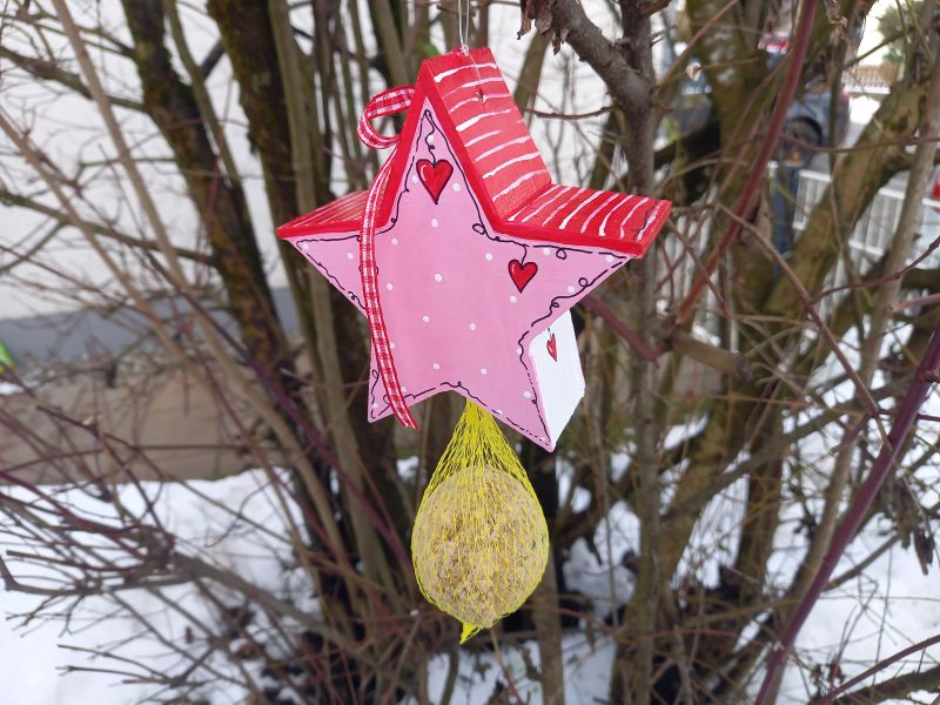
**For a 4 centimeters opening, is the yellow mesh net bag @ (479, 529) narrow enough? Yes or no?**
No.

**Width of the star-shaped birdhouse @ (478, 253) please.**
That'd be about 16.7 centimeters.

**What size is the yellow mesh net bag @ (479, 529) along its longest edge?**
I'd say 11.1 centimeters.

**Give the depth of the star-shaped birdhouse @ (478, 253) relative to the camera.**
Around 47.2 centimeters.

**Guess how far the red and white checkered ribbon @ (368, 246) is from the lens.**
48.2 centimeters.

